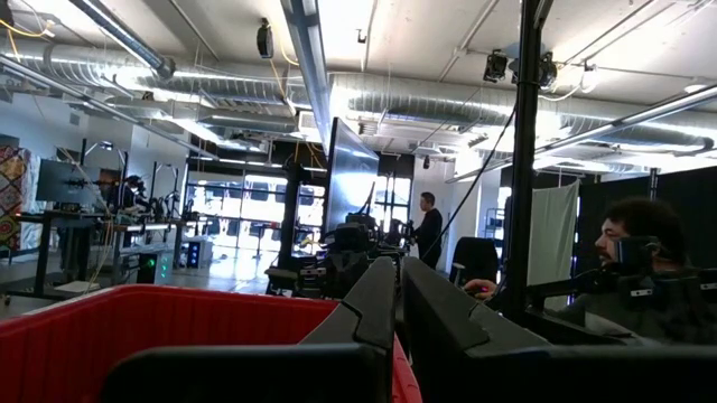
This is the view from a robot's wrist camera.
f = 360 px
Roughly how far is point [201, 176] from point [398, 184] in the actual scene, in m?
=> It's about 3.22 m.
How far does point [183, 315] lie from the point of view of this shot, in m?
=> It's 0.59 m away.
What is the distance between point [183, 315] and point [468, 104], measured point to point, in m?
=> Around 4.25 m, point to point.
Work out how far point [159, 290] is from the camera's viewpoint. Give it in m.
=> Close to 0.60 m.
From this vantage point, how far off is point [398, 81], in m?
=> About 4.28 m from the camera.
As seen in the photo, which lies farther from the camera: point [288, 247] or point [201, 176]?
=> I'd go with point [201, 176].
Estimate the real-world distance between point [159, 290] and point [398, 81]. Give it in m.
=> That's roughly 4.09 m.
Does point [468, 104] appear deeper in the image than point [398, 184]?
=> no
